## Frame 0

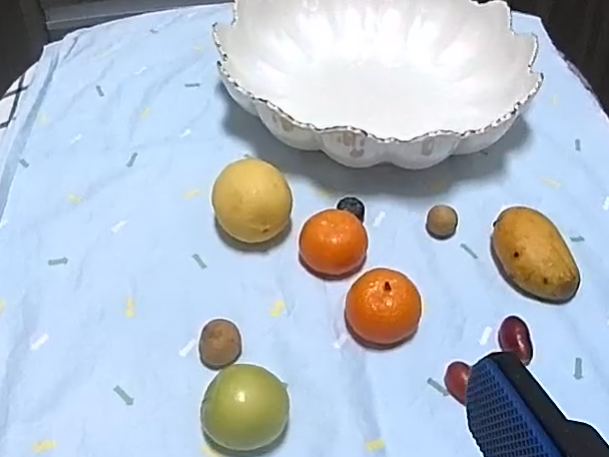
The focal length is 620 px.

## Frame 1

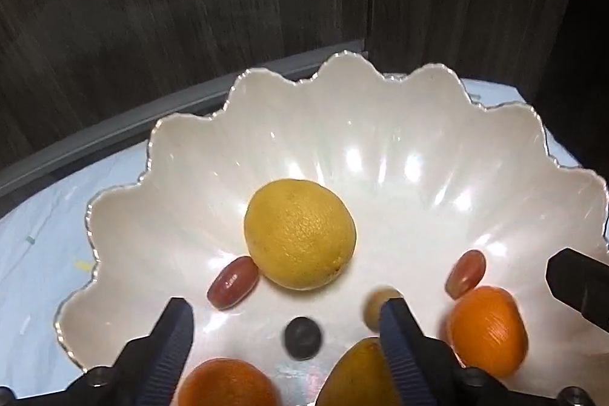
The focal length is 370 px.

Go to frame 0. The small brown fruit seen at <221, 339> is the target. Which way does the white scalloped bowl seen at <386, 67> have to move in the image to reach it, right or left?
left
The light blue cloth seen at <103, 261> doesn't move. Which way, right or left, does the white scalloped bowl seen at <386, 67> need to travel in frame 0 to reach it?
left
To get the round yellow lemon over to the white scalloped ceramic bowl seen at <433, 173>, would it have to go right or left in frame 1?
right
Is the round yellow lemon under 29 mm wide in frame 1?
no
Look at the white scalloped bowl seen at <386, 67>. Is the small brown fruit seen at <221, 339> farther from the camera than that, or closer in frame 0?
closer
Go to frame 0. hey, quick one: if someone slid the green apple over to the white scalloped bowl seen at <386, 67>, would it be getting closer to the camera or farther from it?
farther
